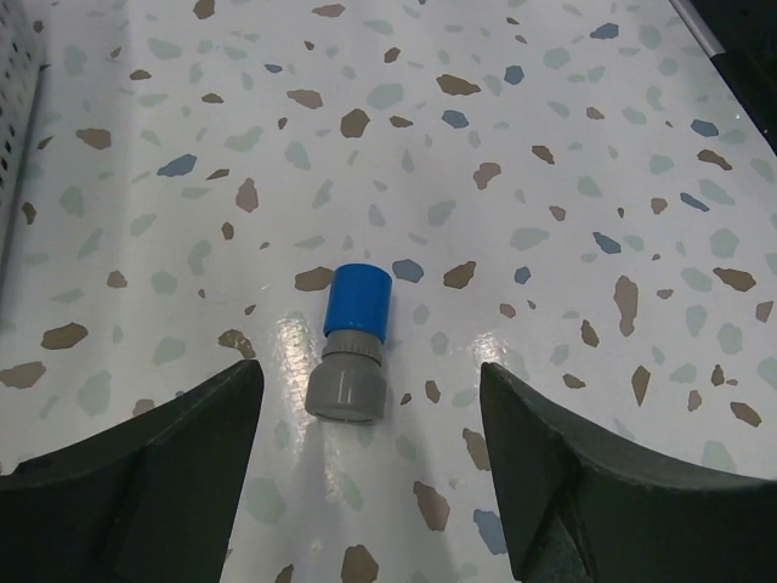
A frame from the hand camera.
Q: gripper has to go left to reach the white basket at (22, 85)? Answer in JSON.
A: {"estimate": true}
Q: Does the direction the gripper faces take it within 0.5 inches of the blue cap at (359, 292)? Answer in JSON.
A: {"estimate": false}
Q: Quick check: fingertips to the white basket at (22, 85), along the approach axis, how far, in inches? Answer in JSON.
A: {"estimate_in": 6.7}
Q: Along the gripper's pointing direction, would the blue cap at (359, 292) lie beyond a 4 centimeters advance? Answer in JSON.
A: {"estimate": true}
